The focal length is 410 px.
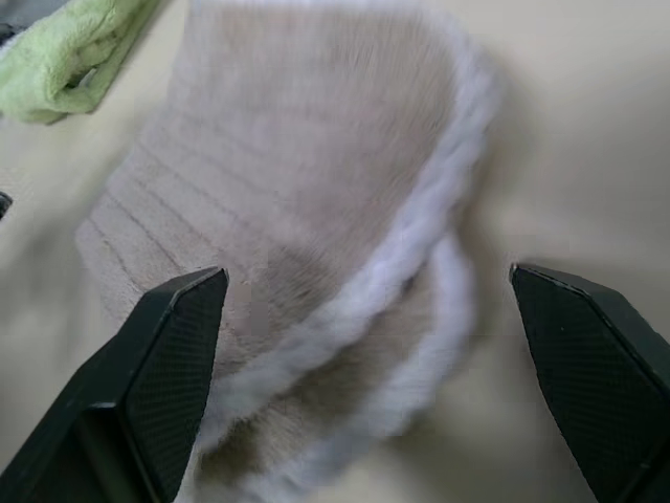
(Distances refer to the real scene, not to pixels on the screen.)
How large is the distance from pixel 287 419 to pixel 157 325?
4.3 centimetres

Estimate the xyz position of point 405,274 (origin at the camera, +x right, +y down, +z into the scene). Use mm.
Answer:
(17, 5, 94)

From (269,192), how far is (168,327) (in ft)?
0.230

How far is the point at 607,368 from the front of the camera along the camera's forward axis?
0.216 ft

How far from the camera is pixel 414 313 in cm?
9.2

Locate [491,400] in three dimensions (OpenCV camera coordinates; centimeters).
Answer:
(3.5, 3.2, 8.8)

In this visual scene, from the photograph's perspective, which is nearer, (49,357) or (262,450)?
(262,450)

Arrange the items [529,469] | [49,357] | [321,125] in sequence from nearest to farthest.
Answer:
[529,469], [321,125], [49,357]

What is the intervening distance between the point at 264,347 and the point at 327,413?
0.022 metres

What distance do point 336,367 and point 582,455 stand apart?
0.161 ft

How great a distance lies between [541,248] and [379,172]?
0.141 feet

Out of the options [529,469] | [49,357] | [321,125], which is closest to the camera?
[529,469]

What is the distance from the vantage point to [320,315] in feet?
0.313

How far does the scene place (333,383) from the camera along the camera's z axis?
0.306 feet

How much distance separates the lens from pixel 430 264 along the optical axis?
0.311 feet

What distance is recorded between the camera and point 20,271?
0.265 m

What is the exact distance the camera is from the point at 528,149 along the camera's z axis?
0.107m

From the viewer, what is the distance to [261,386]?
100 mm

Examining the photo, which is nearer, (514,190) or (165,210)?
(514,190)

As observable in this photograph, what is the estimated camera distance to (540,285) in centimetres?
8.2

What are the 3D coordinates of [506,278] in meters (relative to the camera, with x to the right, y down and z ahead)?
(0.041, 0.006, 0.096)

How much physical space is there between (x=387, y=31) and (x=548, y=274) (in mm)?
83
